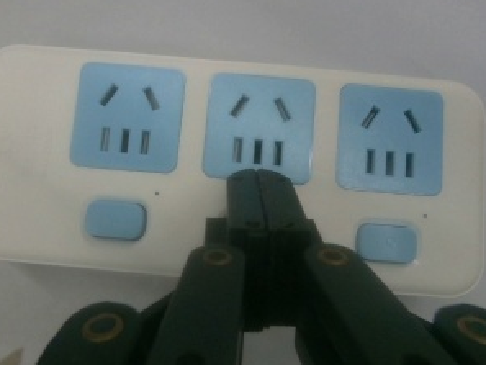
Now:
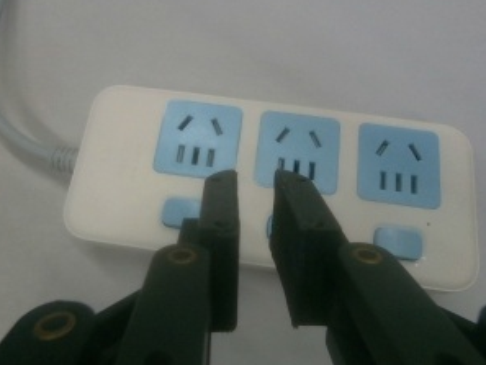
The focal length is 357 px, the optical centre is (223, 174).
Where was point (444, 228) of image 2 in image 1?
[444, 220]
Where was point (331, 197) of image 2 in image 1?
[303, 187]
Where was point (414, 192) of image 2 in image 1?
[410, 175]
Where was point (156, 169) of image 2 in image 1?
[74, 162]
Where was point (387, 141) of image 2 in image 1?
[376, 108]
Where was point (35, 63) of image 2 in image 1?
out of view
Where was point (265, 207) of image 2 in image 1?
[219, 204]
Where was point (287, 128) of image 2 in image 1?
[245, 96]
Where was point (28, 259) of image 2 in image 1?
out of view
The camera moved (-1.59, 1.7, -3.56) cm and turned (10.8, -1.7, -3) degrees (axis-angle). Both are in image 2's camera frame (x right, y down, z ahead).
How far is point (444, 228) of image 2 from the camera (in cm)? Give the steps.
Match in image 1: (444, 220)
Lens distortion: small
With the camera's turn undone = (444, 220) rotated by (-10.8, 1.7, 3) degrees = (465, 305)
Parallax in y = 305 - 228 = 77 px
Pixels from centre = 305 - 174 = 131 px
Depth = (focal length * move down - pixels from centre * move ahead) / parallax = (357 * 1.7 - 131 * (-3.56)) / 77 = (606.9 - (-466.36)) / 77 = 1073.26 / 77 = 13.9 cm
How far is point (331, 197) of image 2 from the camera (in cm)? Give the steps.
Match in image 1: (303, 187)
Lens distortion: small
With the camera's turn undone = (303, 187) rotated by (-10.8, 1.7, 3) degrees = (314, 261)
Parallax in y = 261 - 197 = 64 px
Pixels from centre = 261 - 174 = 87 px
Depth = (focal length * move down - pixels from centre * move ahead) / parallax = (357 * 1.7 - 87 * (-3.56)) / 64 = (606.9 - (-309.72)) / 64 = 916.62 / 64 = 14.3 cm
